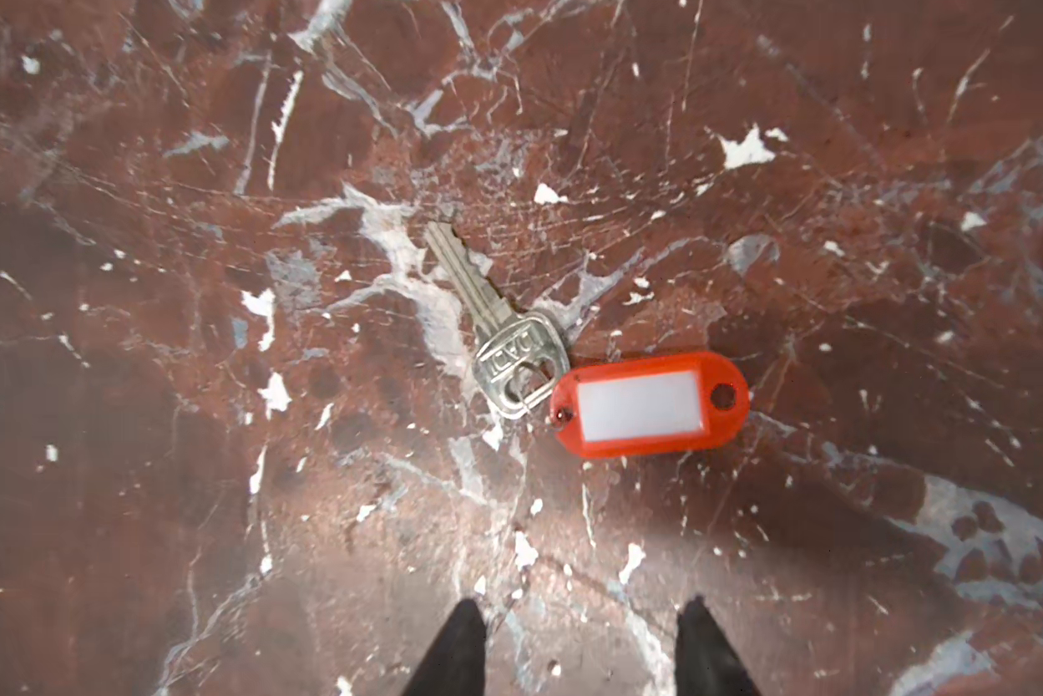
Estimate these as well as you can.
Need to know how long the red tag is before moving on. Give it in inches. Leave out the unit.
2.0
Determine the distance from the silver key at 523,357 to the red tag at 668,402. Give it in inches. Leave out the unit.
1.5
